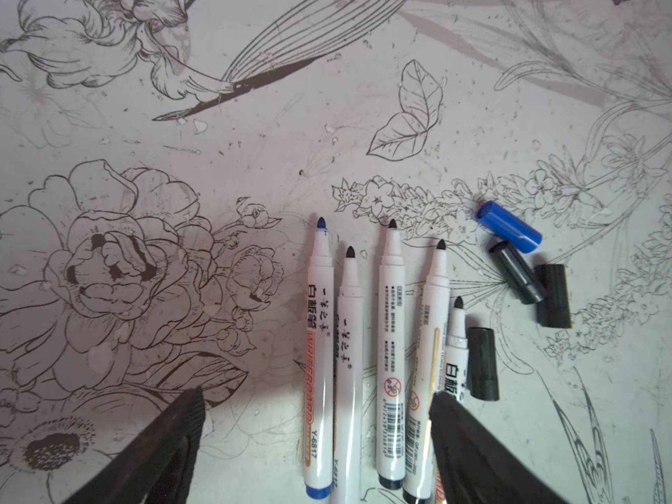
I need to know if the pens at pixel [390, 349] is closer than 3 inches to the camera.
no
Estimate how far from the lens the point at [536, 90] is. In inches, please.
7.7 inches.
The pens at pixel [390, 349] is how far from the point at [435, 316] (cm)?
Estimated: 2.9 centimeters.
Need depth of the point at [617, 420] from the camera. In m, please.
Roughly 0.186 meters.
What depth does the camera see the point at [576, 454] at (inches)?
It's 7.0 inches away.
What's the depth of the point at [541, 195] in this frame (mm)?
Around 189 millimeters.
